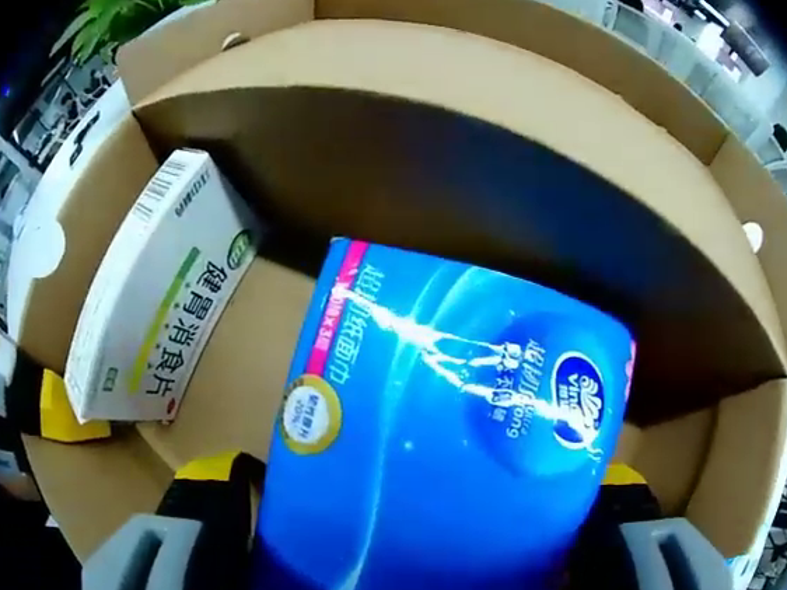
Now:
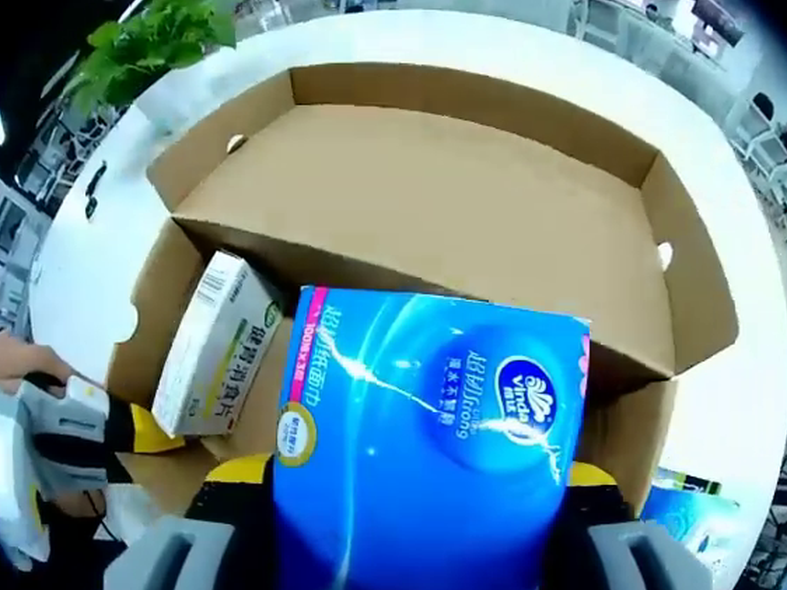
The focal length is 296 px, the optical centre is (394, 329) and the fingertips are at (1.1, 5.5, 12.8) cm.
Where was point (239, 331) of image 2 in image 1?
[185, 266]
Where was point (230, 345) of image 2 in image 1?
[170, 287]
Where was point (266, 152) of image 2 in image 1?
[274, 43]
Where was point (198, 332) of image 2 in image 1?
[122, 261]
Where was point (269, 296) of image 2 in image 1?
[238, 220]
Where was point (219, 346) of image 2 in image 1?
[152, 287]
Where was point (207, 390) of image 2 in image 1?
[133, 354]
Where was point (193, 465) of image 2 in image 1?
[127, 465]
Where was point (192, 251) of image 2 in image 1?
[147, 161]
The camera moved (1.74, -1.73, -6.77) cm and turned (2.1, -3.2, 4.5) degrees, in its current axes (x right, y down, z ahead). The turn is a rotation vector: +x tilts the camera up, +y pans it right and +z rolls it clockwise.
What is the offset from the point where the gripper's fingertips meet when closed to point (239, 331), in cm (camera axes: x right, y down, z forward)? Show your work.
In image 1: (185, 266)
Lens distortion: too large to triangulate
Depth by eye ≈ 16.9 cm
Right of the camera ≈ -9.8 cm
Down from the camera ≈ 0.1 cm
From the fingertips = (right, down, depth) - fingertips = (-9.8, 0.1, 16.9) - (1.1, 5.5, 12.8) = (-10.9, -5.4, 4.1) cm
If I closed now, would that point be between the fingertips? no
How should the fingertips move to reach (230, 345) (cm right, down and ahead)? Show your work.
In image 1: (170, 287)
Lens distortion: too large to triangulate
Depth by eye ≈ 16.6 cm
Right of the camera ≈ -10.3 cm
Down from the camera ≈ 1.0 cm
From the fingertips = (right, down, depth) - fingertips = (-10.3, 1.0, 16.6) - (1.1, 5.5, 12.8) = (-11.4, -4.5, 3.8) cm
If I closed now, would that point be between the fingertips? no
